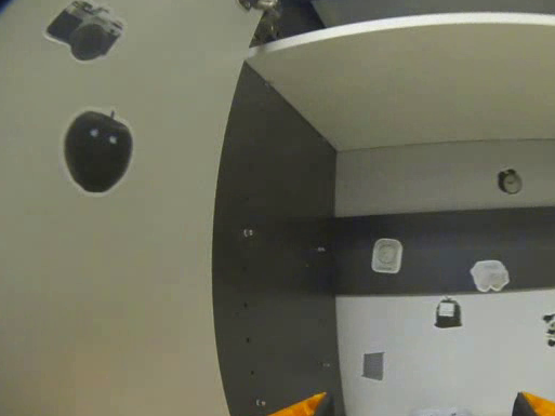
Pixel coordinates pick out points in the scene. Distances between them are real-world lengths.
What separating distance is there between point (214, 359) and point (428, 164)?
39.1 centimetres

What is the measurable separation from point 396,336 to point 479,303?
126 millimetres

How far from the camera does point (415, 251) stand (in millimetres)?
427

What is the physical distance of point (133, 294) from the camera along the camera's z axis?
0.163 metres

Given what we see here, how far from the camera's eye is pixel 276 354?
0.947 feet

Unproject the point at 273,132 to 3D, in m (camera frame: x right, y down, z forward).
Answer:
(-0.008, -0.080, 0.325)

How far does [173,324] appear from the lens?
0.601 feet

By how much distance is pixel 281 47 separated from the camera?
0.283 metres

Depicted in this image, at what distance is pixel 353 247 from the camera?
0.466 metres

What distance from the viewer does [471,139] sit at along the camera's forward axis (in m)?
0.413

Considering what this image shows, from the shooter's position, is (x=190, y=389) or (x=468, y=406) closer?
(x=190, y=389)

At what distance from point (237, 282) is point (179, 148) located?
118 mm

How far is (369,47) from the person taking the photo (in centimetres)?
26.4

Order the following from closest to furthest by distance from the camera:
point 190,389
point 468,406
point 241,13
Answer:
point 190,389 < point 241,13 < point 468,406

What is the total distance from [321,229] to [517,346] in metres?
0.314

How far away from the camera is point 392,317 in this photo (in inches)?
16.70

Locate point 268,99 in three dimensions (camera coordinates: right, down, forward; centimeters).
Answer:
(-1.6, -11.4, 31.7)

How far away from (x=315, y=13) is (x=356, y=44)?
0.186 meters

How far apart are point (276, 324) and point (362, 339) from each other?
0.657 feet

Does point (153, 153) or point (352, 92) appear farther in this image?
point (352, 92)

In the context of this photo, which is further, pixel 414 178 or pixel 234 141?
pixel 414 178

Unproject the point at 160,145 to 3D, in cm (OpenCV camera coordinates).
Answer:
(-7.0, -4.0, 18.8)

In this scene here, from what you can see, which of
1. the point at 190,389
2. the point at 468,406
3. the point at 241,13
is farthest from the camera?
the point at 468,406
